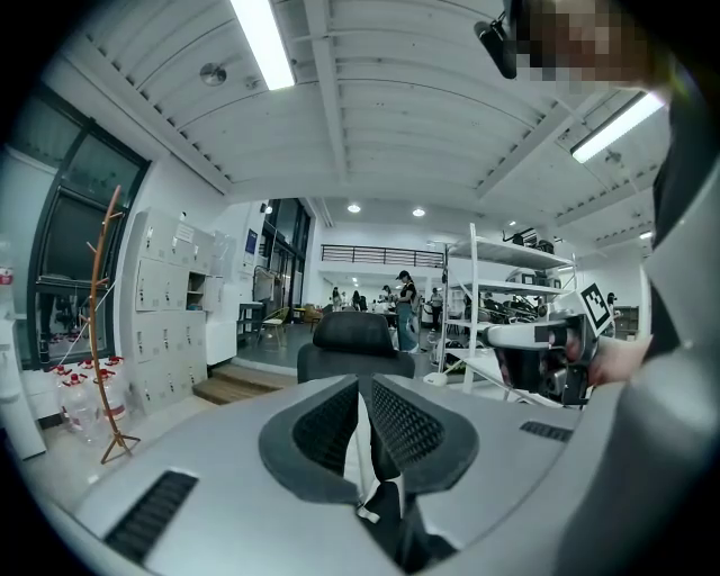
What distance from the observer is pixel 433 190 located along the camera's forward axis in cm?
210.2

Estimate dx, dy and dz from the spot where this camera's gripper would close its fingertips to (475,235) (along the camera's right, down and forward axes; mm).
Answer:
(1105, -603, 1340)

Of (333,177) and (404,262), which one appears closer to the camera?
(333,177)

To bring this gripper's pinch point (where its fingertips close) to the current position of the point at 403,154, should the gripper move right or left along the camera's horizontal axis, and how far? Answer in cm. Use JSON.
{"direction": "right", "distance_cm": 48.2}

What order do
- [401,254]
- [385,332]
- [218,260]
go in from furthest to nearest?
[401,254], [218,260], [385,332]

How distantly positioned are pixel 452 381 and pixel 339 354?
202.3 centimetres

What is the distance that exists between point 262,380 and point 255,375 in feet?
0.625

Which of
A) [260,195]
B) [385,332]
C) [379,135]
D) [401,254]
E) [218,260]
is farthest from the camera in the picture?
[401,254]

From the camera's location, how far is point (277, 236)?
4446 mm

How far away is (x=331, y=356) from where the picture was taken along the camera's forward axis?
73.4 centimetres

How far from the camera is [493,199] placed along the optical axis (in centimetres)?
204.6

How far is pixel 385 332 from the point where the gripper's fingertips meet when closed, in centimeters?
58.7

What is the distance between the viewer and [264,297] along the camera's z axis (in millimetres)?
3494

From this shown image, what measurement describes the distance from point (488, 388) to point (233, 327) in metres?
3.571

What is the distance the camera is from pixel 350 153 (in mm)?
1718

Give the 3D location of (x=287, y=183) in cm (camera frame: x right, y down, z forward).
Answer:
(-108.1, -155.6, 209.8)

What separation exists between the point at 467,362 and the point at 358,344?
1.126m

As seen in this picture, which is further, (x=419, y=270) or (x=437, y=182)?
(x=419, y=270)

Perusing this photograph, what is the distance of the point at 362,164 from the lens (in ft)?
6.246

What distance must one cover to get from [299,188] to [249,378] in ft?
8.511

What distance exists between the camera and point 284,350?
108.09 inches

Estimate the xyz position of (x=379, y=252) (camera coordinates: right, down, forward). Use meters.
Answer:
(0.608, -1.355, 5.809)

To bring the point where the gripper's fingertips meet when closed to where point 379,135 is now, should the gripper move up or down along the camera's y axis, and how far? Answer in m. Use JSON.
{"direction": "up", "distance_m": 1.726}

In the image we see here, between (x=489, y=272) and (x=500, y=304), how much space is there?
2.214ft

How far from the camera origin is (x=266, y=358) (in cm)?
223.9

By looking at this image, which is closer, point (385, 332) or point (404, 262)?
point (385, 332)

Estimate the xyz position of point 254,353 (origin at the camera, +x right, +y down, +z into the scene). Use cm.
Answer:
(-170.4, 99.4, 234.2)
